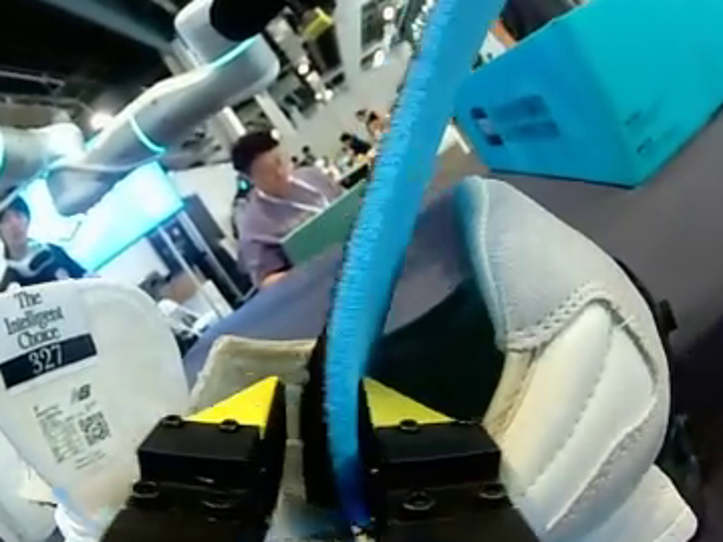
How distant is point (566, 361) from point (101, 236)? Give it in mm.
They're about 2395 millimeters apart.
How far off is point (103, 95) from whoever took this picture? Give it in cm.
534.2 centimeters, roughly.
